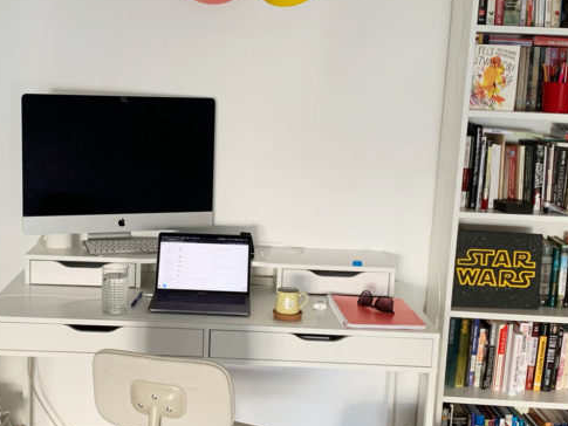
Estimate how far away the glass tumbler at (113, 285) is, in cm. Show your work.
Endpoints: (115, 263), (115, 314)
True size ≈ 14.8 cm
Size in the image = 314 - 263 = 51 px
Focal length ≈ 860 px
Depth = focal length * true size / size in the image = 860 * 14.8 / 51 = 249.6 cm
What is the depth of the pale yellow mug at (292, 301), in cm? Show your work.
Endpoints: (274, 302), (307, 302)
True size ≈ 9.7 cm
Size in the image = 307 - 274 = 33 px
Depth = focal length * true size / size in the image = 860 * 9.7 / 33 = 252.8 cm
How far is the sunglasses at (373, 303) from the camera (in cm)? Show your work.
Endpoints: (357, 297), (394, 306)
True size ≈ 11.3 cm
Size in the image = sqrt((394 - 357)^2 + (306 - 297)^2) = 38 px
Depth = focal length * true size / size in the image = 860 * 11.3 / 38 = 255.7 cm
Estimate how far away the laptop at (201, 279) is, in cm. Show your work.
Endpoints: (155, 273), (250, 273)
True size ≈ 29.4 cm
Size in the image = 250 - 155 = 95 px
Depth = focal length * true size / size in the image = 860 * 29.4 / 95 = 266.1 cm
